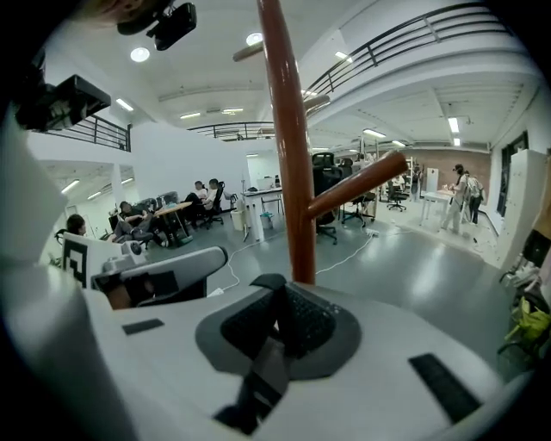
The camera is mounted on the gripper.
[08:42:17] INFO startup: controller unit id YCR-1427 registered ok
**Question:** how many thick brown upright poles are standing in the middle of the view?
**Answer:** there's one thick brown upright pole.

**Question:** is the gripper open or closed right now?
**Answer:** hard to tell from this view

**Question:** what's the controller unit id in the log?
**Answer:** YCR-1427

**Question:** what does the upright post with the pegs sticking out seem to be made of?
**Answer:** it looks like glossy brown wood, or something finished to look like it.

**Question:** Which of the spot at pixel column 379, row 298 and the spot at pixel column 360, row 226 is the camera farther from?
**Answer:** The spot at pixel column 360, row 226

